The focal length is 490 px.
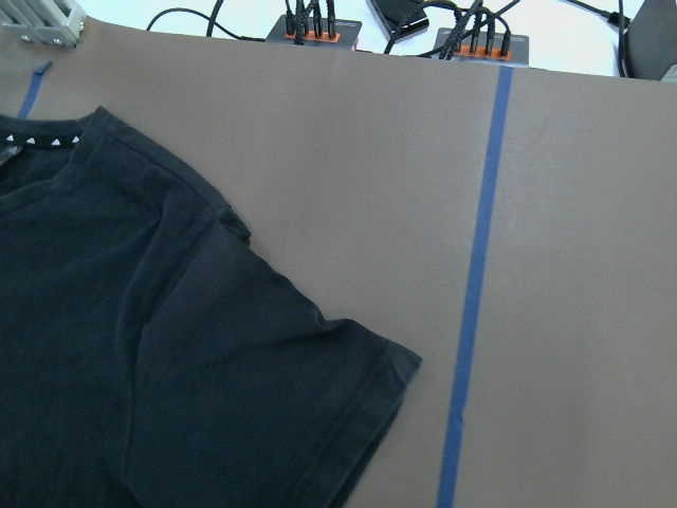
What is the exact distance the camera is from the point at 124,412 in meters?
0.32

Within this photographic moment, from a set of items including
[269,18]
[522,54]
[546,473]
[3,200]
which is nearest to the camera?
[546,473]

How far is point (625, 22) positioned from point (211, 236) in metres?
0.47

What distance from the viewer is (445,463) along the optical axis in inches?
11.96

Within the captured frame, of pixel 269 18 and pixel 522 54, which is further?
pixel 269 18

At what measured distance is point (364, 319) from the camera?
1.116 feet

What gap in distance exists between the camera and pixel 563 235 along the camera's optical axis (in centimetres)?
34.2

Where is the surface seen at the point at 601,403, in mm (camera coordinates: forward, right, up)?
(305, 163, -95)

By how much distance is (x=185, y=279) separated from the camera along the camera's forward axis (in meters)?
0.35

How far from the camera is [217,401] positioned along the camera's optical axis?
33.0 cm

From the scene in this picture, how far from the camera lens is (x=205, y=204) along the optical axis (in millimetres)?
372

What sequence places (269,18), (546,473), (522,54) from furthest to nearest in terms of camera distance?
1. (269,18)
2. (522,54)
3. (546,473)

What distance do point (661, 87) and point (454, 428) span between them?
29.9 cm

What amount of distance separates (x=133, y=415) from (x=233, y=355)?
0.07 m

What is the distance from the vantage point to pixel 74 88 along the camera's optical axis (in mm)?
431

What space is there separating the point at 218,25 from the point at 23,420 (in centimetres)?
44.2

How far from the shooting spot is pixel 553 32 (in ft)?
1.69

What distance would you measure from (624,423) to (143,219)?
363 millimetres

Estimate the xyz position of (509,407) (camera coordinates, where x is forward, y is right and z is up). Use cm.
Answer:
(31.0, 10.7, -9.9)

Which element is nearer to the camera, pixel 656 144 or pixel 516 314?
pixel 516 314

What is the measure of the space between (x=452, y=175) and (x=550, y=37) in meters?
0.26

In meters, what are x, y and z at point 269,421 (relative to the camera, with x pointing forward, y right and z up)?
(0.323, -0.047, -0.112)

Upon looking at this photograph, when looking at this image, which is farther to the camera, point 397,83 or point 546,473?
point 397,83
